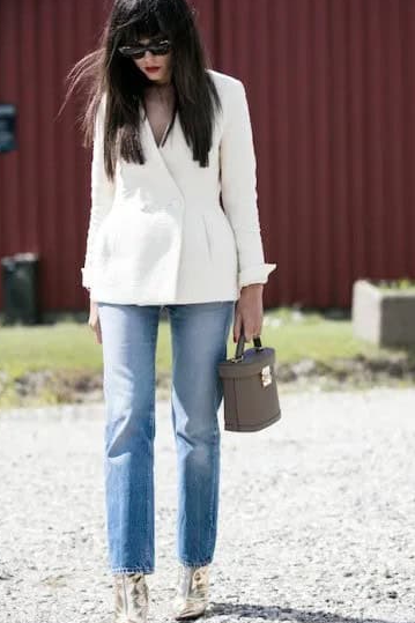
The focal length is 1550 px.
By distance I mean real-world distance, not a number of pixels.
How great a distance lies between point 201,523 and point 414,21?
8.60 metres

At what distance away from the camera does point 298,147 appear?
12474 mm

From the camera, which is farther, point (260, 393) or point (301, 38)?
point (301, 38)

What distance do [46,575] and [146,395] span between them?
1.08 metres

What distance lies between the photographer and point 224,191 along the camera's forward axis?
4.40 metres

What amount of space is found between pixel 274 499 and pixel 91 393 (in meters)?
3.14

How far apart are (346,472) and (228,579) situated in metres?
1.85

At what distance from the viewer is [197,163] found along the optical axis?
4339 mm

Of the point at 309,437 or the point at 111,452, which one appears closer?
the point at 111,452

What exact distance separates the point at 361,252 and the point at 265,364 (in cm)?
813

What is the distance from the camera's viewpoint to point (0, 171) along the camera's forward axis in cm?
1249

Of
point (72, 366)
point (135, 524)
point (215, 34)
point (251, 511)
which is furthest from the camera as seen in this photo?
point (215, 34)

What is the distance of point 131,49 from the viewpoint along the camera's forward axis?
4.24 metres

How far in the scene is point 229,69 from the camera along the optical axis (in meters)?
12.3

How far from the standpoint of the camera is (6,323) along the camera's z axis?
12334 mm

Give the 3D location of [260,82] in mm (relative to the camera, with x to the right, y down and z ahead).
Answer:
(423, -1819, 12323)

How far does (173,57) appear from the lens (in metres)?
4.28

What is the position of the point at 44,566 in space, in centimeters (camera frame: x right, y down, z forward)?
(-54, 85, 518)

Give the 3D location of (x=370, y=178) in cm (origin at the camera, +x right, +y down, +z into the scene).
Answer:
(132, -108, 1255)

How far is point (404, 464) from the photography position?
22.3 ft

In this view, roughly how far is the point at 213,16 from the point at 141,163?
822 centimetres

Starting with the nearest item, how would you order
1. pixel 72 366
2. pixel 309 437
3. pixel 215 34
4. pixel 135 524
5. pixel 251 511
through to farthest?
pixel 135 524 < pixel 251 511 < pixel 309 437 < pixel 72 366 < pixel 215 34

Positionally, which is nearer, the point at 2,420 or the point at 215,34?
the point at 2,420
